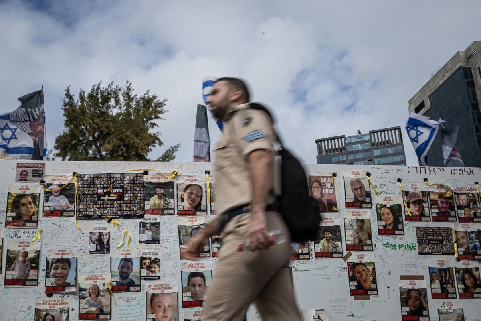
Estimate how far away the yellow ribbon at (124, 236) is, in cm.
560.5
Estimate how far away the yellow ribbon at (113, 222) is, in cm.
563.3
